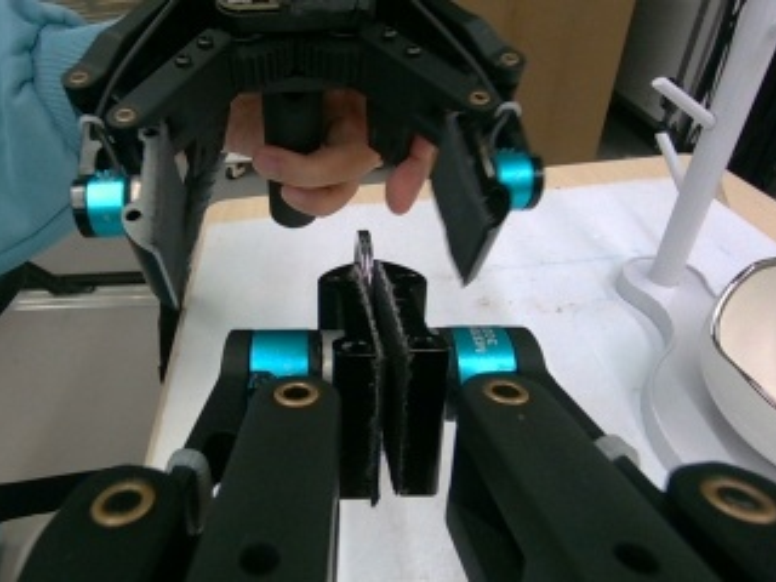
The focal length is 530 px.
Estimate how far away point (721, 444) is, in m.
0.281
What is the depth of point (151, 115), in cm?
14.0
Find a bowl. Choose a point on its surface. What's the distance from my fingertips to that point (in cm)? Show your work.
Where the fingertips would meet: at (353, 321), depth ≈ 11.2 cm
Bowl: at (765, 345), depth ≈ 28.7 cm
Forward = object depth − fingertip depth = 28.7 − 11.2 = 17.5 cm
Right of the fingertips ≈ 24.0 cm
Down from the fingertips ≈ 2.4 cm
Straight-line distance = √(forward² + right² + down²) = √(17.5² + 24.0² + 2.4²) = 29.8 cm
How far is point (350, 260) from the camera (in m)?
0.481
